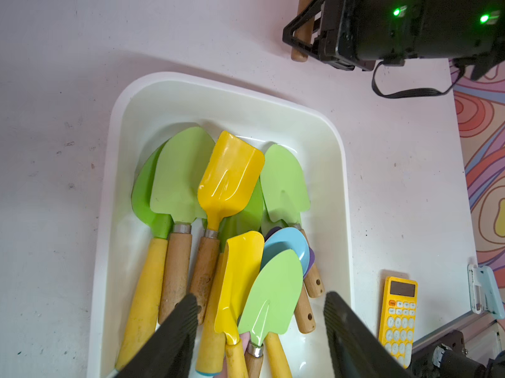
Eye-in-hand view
Prompt: Which way must you shift to be aligned with the yellow shovel near <244, 251>: left or right?
Response: left

Prompt: Which way must you shift to be aligned with the yellow handle near <140, 326>: left or right?
Response: left

Prompt: Which way must you shift to be aligned with the storage box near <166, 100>: left or right?
Response: left

Prompt: What is the forward (approach-axis) distance from the jaw tips to the yellow shovel near <244, 251> in meters?
Response: 0.102m

